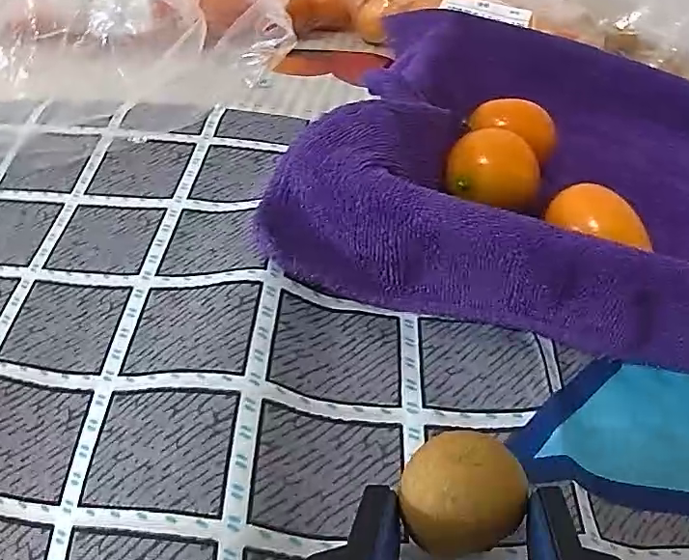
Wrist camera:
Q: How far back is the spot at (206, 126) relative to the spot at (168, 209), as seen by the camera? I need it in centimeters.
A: 3.4 centimetres
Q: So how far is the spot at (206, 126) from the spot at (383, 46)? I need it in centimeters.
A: 17.0 centimetres
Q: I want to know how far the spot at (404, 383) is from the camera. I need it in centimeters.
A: 15.8 centimetres
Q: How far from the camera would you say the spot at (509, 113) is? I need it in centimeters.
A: 22.6 centimetres
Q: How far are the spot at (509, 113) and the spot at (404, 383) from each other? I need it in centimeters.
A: 12.7 centimetres
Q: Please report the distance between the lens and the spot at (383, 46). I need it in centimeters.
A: 36.2 centimetres
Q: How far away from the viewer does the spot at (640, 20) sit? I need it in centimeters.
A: 35.3 centimetres
